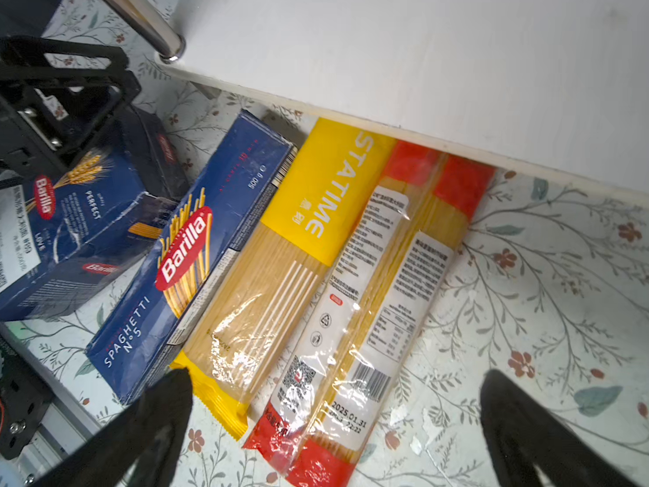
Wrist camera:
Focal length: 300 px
How far must the jaws travel forward to reach the level of the outer yellow PASTATIME bag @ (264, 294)? (Unit: millimetres) Roughly is fine. Just the number.
142
Should the hand be moved left or right to match up with the outer yellow PASTATIME bag?
left
